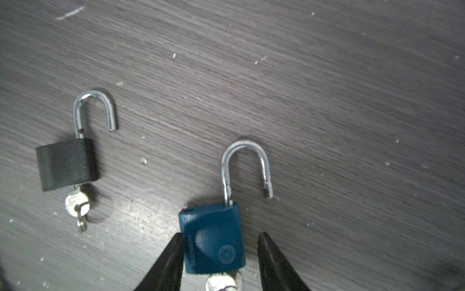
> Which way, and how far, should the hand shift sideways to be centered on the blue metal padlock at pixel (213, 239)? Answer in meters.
Left: 0.004 m.
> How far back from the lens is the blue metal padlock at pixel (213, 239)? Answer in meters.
0.096 m.
